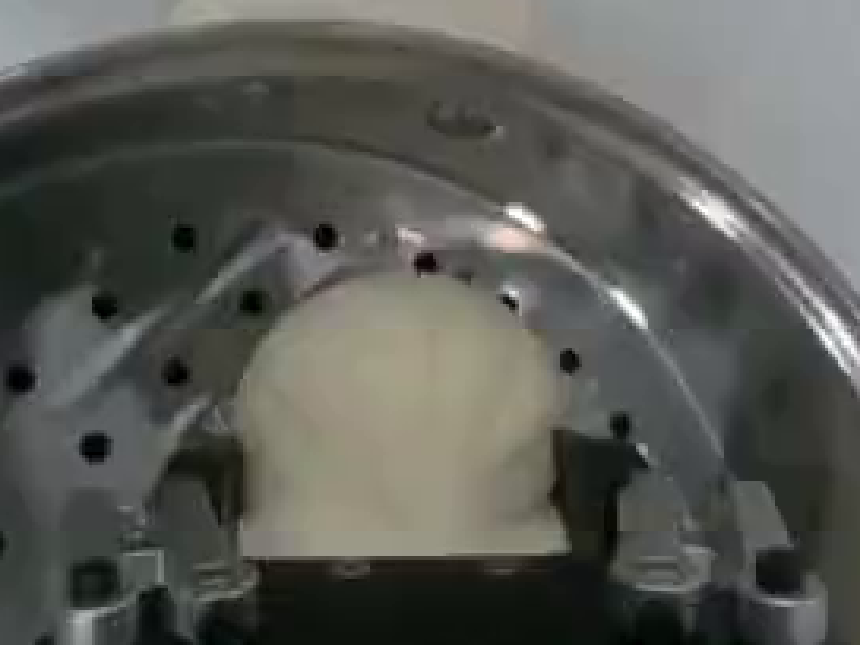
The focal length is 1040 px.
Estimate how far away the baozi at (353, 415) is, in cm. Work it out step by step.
Real span ≈ 5.9 cm
Edges: (235, 418), (561, 411)
Span in pixels = √((561 - 235)² + (418 - 411)²) = 326 px
Depth = focal length × real span / span in pixels = 1040 × 5.9 / 326 = 18.8 cm
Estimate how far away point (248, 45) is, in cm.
18.1
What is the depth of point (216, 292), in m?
0.248
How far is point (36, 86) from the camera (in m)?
0.171
